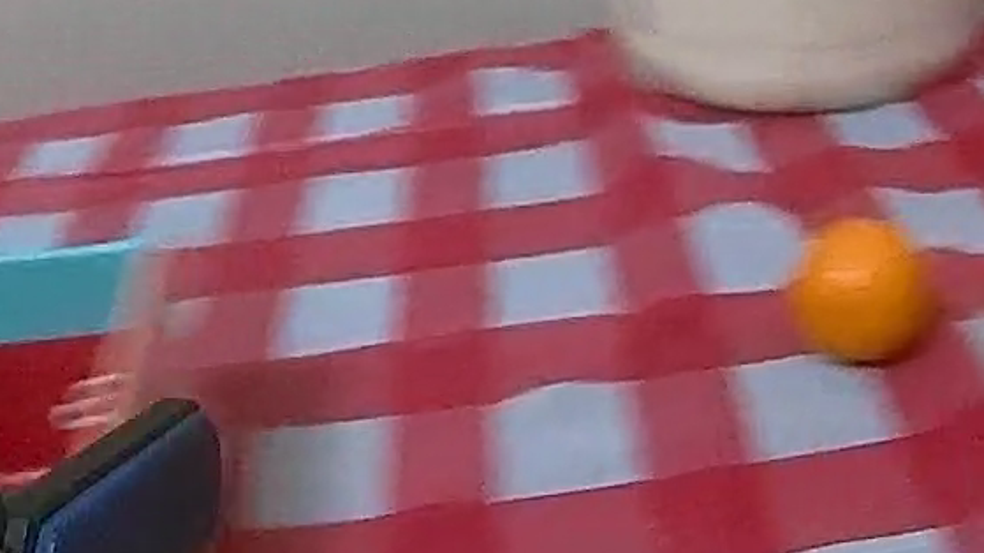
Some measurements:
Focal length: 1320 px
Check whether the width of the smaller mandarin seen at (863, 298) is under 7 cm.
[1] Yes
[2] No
[1] Yes

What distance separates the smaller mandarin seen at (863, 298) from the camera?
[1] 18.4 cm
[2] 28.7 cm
[2] 28.7 cm

